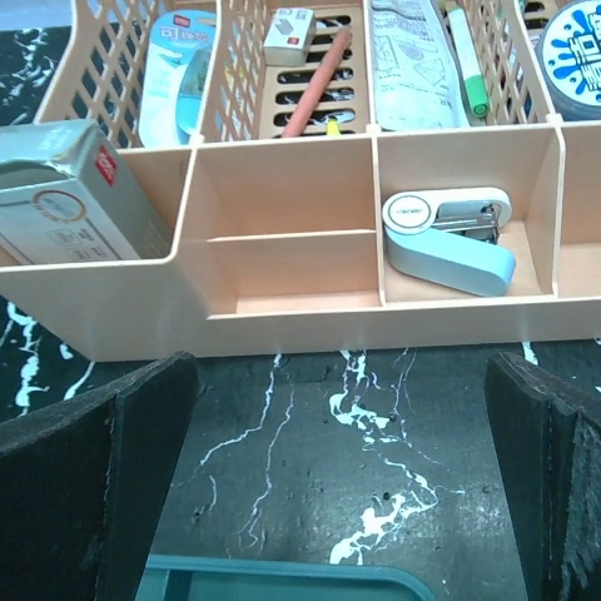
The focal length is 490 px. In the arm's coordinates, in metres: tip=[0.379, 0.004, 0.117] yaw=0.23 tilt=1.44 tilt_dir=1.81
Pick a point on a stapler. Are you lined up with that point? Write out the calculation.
Stapler: at (447, 239)
Spot straight below the gripper: (361, 453)
Offset right in the image ≈ 0.045 m
Offset up in the image ≈ 0.083 m
Image right, in the arm's axes = (cos(yaw), sin(yaw)) = (cos(0.23), sin(0.23)) = (0.974, 0.228)
Image up, in the arm's axes = (-sin(yaw), cos(yaw)) = (-0.228, 0.974)
Move = offset right × image right + offset up × image up = 0.045 × (0.974, 0.228) + 0.083 × (-0.228, 0.974) = (0.025, 0.091) m
New position = tip + move = (0.379, 0.004) + (0.025, 0.091) = (0.404, 0.095) m
Length of the move = √(0.025² + 0.091²) = 0.094 m
Lined up (within 0.02 m)? 0.094 ≥ 0.02, so no
